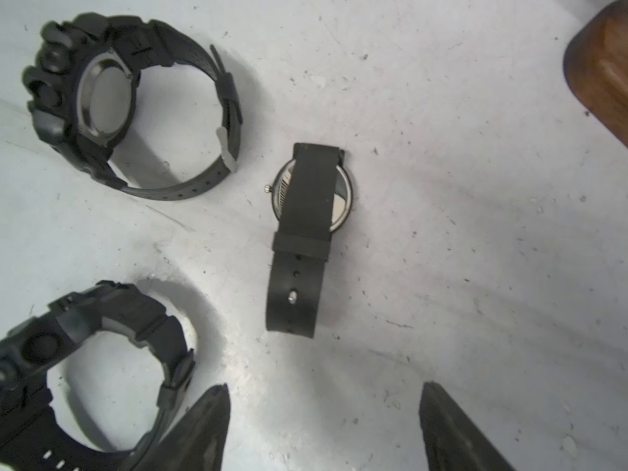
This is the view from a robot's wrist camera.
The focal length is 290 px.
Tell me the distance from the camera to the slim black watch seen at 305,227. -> 11.6 cm
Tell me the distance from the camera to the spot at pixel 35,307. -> 15.0 cm
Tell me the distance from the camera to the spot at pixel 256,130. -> 15.4 cm
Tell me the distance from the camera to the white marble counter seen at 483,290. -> 13.9 cm
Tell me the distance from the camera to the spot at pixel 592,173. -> 14.2 cm
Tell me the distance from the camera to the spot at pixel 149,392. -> 14.2 cm
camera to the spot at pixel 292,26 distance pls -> 16.0 cm
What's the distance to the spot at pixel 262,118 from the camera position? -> 15.5 cm
